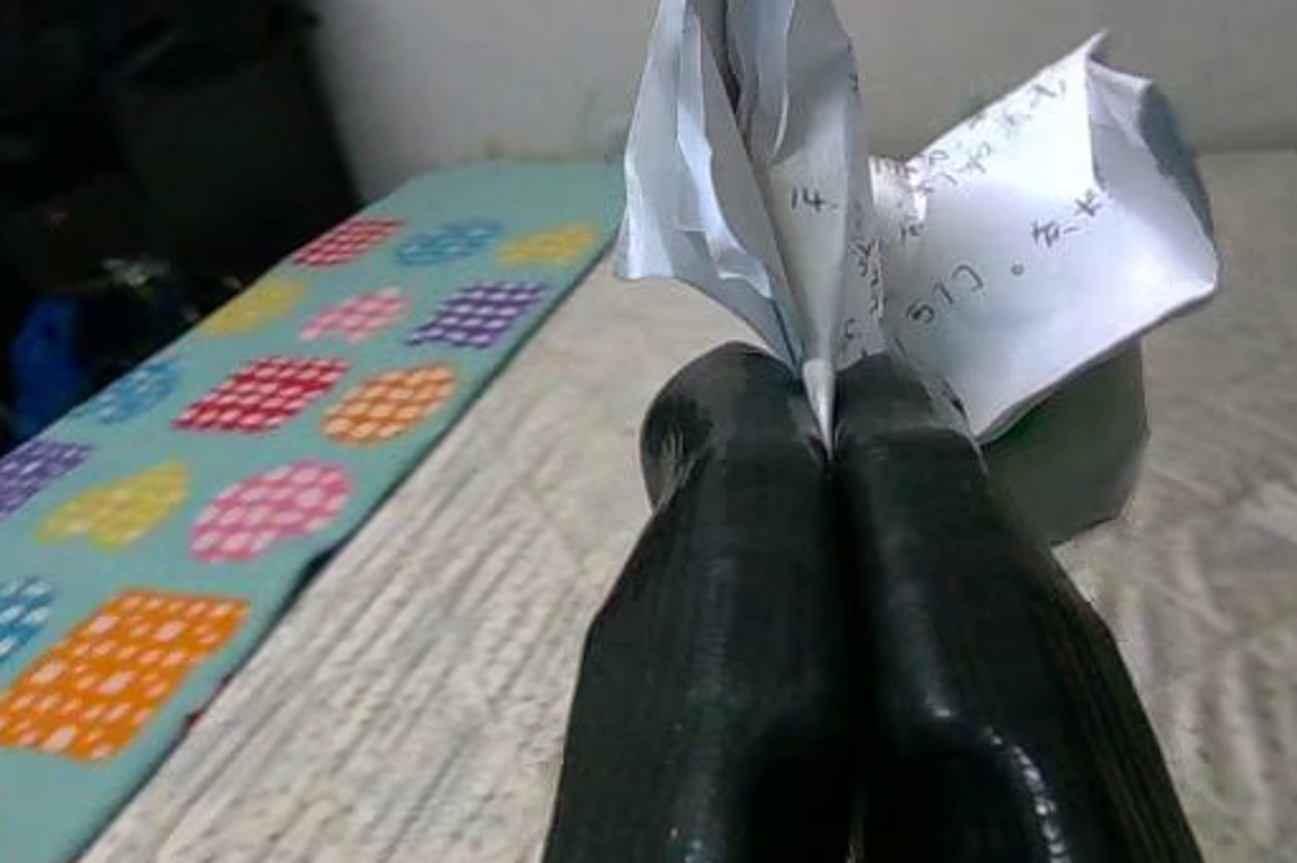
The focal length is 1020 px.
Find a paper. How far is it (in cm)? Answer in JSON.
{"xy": [1006, 255], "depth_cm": 12.7}
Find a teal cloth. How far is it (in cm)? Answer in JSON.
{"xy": [79, 625], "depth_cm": 74.4}
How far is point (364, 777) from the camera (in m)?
0.584
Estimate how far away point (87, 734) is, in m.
0.646
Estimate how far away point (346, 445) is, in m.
0.902
